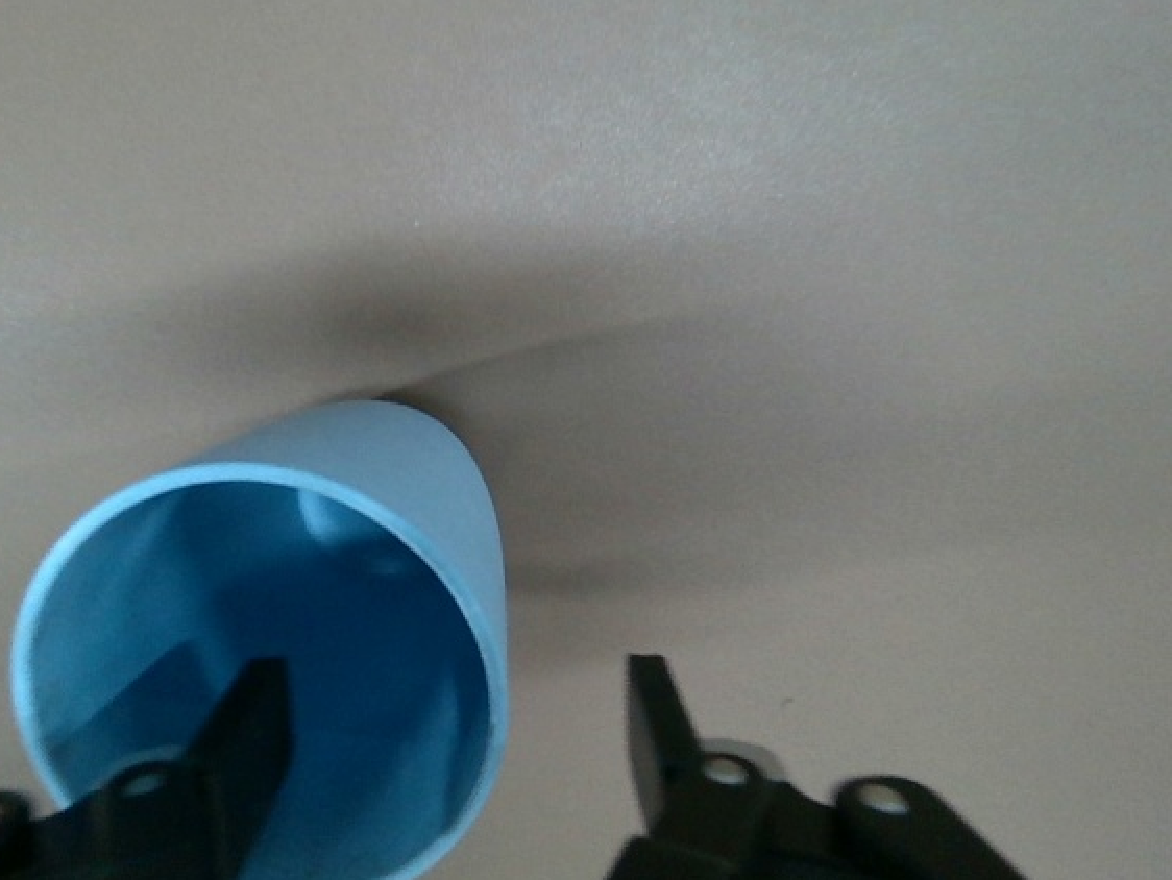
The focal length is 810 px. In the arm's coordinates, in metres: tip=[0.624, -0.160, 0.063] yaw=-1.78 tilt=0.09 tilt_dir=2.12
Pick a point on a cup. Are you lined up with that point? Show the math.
Cup: at (384, 561)
Going straight down, the gripper lands at: (456, 688)
Error right in the image ≈ -0.028 m
Error up in the image ≈ 0.001 m
Image right, in the arm's axes = (cos(yaw), sin(yaw)) = (cos(-1.78), sin(-1.78)) = (-0.208, -0.978)
Image up, in the arm's axes = (-sin(yaw), cos(yaw)) = (0.978, -0.208)
Move = error right × image right + error up × image up = -0.028 × (-0.208, -0.978) + 0.001 × (0.978, -0.208) = (0.007, 0.027) m
Target = tip + move = (0.624, -0.160) + (0.007, 0.027) = (0.631, -0.133) m
Length of the move = √(0.007² + 0.027²) = 0.028 m
Lined up (within 0.02 m)? 0.028 ≥ 0.02, so no
